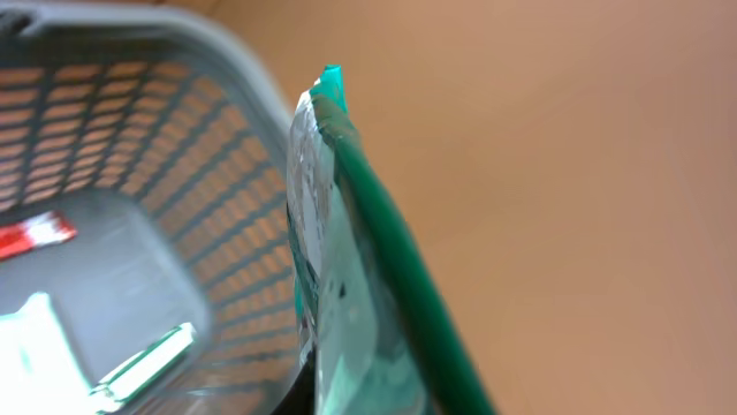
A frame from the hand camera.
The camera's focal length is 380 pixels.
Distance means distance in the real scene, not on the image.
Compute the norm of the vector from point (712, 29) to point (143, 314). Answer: 69.3 cm
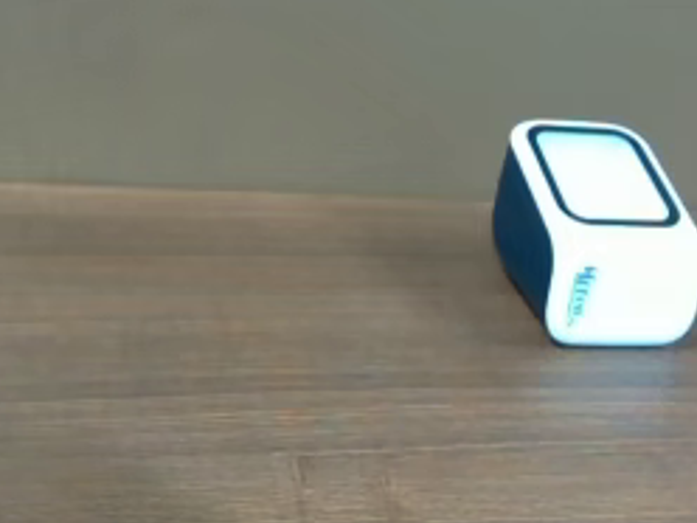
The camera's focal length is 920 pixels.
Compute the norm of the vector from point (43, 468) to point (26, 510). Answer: 2.5 cm
